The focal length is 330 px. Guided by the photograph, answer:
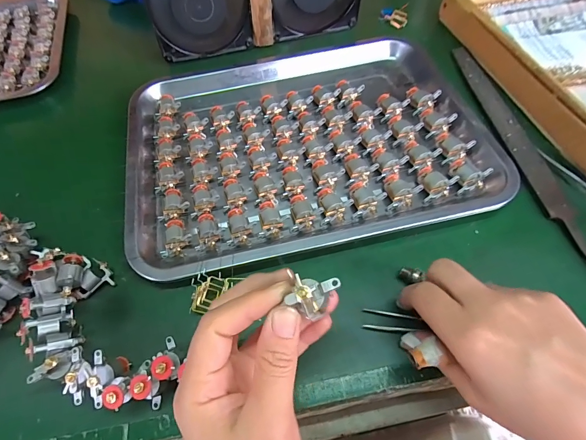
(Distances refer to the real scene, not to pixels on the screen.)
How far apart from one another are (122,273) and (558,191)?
1.287 ft

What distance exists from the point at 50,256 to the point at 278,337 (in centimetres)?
21.8

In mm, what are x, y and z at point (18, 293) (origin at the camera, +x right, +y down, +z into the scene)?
(-227, 60, 261)

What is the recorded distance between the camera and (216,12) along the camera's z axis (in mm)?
397

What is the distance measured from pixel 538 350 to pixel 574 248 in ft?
0.507

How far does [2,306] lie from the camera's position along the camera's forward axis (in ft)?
0.828

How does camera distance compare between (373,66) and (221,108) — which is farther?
(373,66)

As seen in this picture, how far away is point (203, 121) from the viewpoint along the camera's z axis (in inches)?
13.85

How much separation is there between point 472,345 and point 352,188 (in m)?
0.163

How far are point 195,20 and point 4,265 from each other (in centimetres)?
33.3

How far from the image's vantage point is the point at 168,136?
1.145 feet

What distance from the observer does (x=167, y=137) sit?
0.348m

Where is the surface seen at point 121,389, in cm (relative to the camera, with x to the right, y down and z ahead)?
(-10.8, 10.6, 20.3)

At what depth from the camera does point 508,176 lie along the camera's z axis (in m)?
0.304

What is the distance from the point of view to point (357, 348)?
24.2 cm

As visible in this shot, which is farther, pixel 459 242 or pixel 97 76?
pixel 97 76

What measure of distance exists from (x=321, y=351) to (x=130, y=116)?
314mm

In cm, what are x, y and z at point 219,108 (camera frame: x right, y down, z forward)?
(-8.5, -12.7, 37.1)

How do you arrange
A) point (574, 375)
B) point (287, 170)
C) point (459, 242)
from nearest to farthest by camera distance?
point (574, 375) < point (459, 242) < point (287, 170)

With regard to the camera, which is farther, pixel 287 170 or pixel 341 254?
pixel 287 170

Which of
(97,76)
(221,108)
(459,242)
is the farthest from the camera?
(97,76)

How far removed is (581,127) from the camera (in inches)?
12.24

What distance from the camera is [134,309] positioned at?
0.264 meters
